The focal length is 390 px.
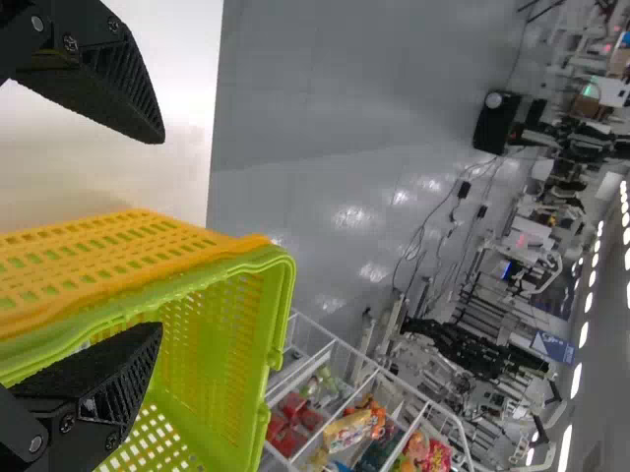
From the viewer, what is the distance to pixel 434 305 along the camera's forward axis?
5704 millimetres

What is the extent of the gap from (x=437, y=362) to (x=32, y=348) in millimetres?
3890

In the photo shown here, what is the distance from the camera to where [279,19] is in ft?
4.631

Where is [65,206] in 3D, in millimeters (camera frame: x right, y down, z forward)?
(-254, -26, 392)

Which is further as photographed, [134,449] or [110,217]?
[134,449]

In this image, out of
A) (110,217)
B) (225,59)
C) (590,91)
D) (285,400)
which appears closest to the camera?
(110,217)

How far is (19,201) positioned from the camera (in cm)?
35.7

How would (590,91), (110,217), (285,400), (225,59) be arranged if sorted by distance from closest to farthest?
(110,217) → (225,59) → (285,400) → (590,91)

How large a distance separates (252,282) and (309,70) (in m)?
1.459

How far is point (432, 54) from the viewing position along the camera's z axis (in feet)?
8.191

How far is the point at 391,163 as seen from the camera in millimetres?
2655

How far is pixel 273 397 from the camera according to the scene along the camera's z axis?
178.4 cm

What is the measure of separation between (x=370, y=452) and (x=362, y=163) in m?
1.587

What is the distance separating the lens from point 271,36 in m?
1.414

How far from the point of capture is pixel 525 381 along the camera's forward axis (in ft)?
13.108

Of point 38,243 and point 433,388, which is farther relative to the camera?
point 433,388

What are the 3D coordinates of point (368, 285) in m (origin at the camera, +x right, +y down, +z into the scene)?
(0.457, 0.450, 3.258)

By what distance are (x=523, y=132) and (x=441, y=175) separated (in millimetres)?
1047

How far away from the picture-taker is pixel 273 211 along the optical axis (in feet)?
6.051

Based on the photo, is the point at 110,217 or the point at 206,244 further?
the point at 110,217

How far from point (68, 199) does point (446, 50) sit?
281.7 centimetres

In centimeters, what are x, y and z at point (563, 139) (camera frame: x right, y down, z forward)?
(233.4, -87.4, 358.6)

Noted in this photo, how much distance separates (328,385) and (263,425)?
167.9 centimetres
